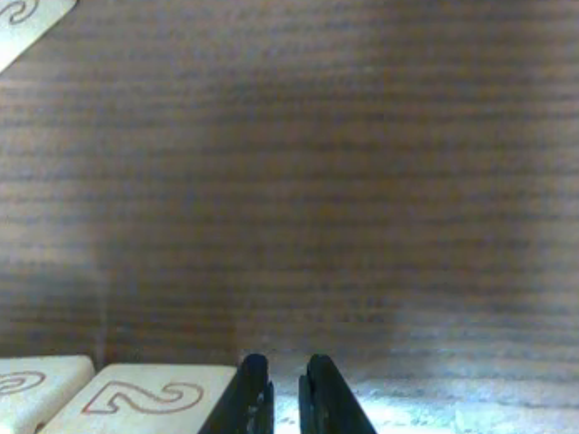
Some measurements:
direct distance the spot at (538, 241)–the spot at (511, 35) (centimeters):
4.0
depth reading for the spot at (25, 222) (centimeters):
11.5
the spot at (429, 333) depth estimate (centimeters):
11.0
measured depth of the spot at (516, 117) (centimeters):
10.3
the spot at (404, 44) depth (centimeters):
10.3
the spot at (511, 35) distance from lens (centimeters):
10.2
